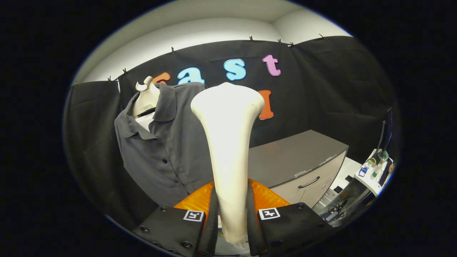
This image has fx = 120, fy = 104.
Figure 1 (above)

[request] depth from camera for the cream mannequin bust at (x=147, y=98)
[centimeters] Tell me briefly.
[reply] Roughly 32.0 centimeters.
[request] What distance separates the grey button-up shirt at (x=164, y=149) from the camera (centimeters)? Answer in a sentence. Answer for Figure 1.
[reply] It's 35.4 centimeters away.
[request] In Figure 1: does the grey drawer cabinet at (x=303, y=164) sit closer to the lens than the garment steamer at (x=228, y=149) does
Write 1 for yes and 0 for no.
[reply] 0
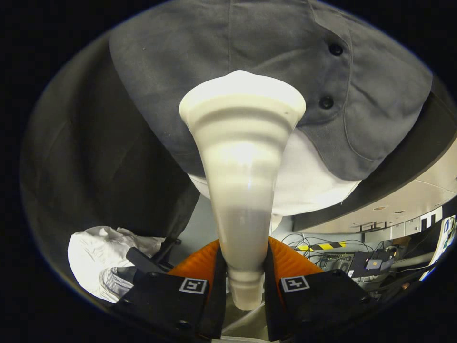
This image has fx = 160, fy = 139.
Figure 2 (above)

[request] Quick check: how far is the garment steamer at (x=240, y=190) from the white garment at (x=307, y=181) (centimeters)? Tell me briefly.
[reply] roughly 15.4 centimeters
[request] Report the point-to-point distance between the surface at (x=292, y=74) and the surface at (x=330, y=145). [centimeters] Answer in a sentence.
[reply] That's roughly 10.7 centimeters.
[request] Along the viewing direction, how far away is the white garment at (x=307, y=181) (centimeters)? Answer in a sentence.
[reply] I'd say 21.2 centimeters.
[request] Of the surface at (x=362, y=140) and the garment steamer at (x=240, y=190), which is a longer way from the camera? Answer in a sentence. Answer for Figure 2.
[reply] The surface at (x=362, y=140) sits farther back.
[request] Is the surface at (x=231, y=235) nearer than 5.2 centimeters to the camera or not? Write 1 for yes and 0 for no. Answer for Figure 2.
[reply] 0
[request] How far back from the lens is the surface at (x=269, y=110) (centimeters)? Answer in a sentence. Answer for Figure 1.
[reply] I'd say 118.4 centimeters.
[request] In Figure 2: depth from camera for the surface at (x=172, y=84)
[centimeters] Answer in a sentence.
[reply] I'd say 12.7 centimeters.
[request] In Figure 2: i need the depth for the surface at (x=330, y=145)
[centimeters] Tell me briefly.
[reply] Roughly 15.4 centimeters.
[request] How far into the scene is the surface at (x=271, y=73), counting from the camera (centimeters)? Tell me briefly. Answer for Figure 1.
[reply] Roughly 103.2 centimeters from the viewpoint.
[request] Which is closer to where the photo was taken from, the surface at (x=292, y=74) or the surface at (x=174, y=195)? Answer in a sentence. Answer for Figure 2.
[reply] That's the surface at (x=292, y=74).
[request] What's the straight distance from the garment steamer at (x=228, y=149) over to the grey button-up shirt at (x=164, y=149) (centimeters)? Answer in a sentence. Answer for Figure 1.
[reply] I'd say 34.1 centimeters.
